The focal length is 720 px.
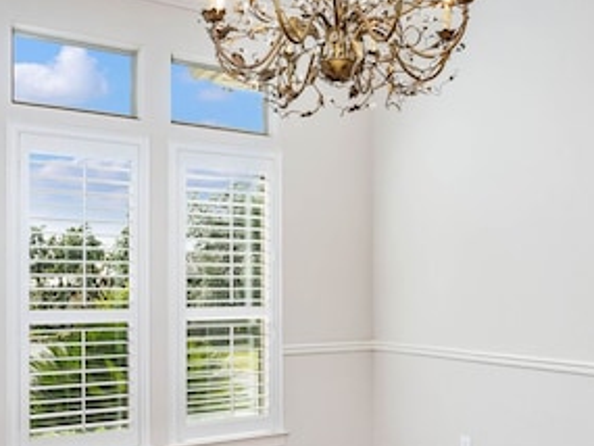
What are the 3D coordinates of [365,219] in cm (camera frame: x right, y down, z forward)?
(49, -1, 526)

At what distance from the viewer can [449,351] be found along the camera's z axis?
459 cm

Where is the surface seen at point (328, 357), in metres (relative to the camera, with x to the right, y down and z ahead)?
(0.22, 0.96, 5.03)

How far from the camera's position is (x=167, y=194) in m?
4.42

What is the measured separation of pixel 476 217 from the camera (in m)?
4.49

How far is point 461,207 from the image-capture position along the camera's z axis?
4.59 meters

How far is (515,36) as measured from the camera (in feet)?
14.2

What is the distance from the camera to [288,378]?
15.9 feet

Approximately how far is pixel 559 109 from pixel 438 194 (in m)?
0.97

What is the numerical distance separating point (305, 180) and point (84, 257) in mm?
1655

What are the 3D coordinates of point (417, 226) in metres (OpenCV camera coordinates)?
(0.80, 0.03, 4.90)

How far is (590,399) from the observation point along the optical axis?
375 centimetres

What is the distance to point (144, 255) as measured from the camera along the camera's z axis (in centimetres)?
429

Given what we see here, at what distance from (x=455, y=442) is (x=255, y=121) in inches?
96.9

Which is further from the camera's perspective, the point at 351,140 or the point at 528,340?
the point at 351,140

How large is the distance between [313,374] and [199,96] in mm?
2026

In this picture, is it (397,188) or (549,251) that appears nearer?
(549,251)

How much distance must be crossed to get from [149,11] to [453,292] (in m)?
2.58

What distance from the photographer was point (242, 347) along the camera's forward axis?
15.4ft

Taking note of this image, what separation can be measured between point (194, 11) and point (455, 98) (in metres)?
1.74
